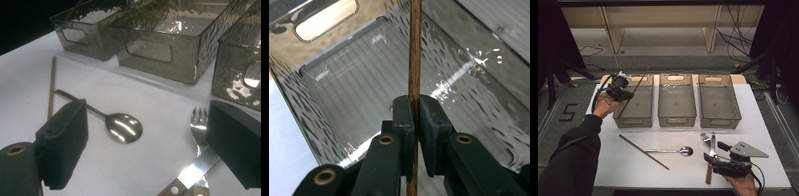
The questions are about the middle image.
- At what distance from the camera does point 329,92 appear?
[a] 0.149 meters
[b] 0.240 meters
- [b]
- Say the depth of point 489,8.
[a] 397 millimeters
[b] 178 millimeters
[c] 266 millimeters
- [c]
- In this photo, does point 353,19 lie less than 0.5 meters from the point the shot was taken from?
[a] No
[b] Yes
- [b]
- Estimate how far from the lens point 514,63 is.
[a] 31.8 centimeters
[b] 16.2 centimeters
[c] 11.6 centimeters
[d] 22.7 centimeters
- [b]
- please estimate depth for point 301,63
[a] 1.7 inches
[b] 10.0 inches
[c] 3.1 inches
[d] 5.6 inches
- [b]
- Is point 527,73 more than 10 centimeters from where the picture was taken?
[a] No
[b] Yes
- [b]
